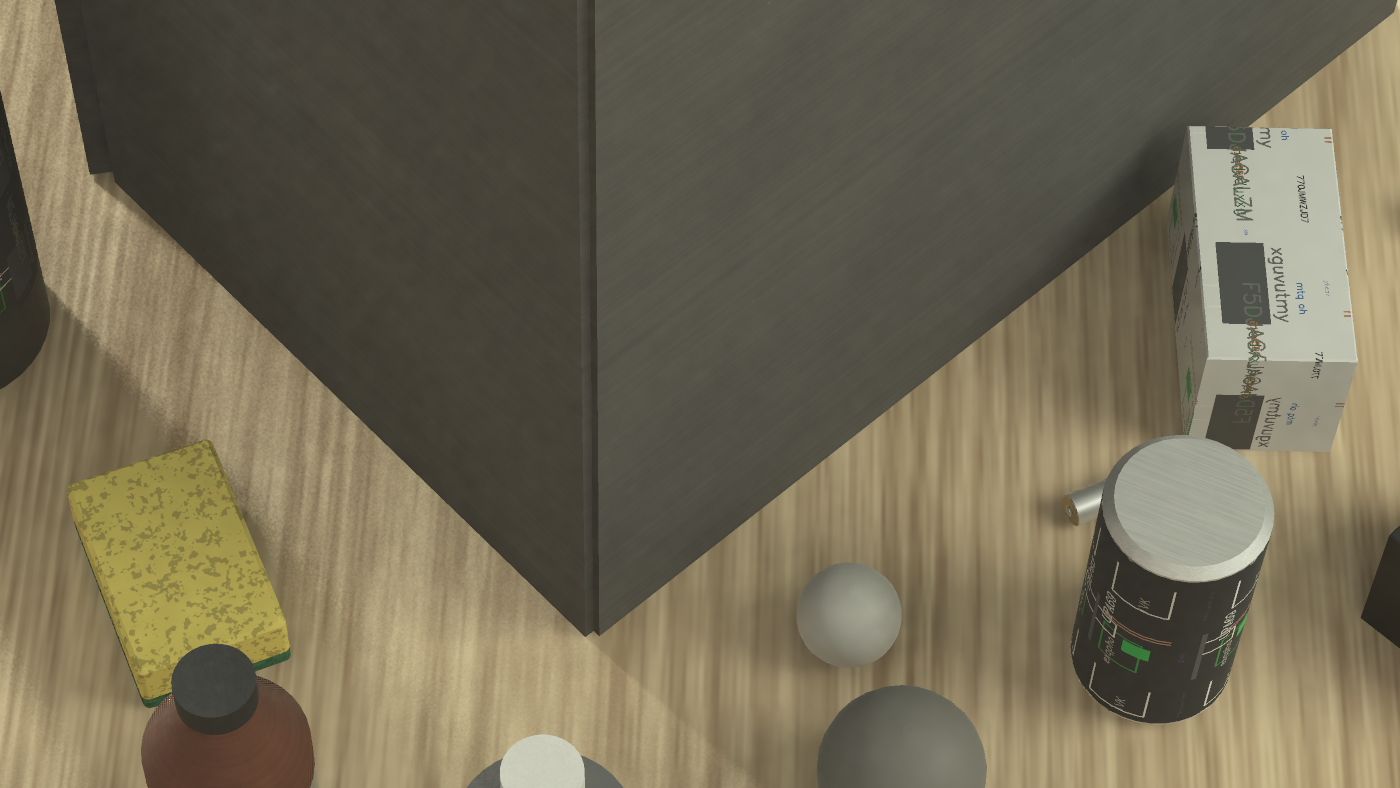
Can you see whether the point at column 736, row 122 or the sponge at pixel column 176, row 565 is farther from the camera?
sponge at pixel column 176, row 565
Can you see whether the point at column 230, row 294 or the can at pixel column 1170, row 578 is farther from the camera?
point at column 230, row 294
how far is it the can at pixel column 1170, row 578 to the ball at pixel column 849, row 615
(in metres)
0.14
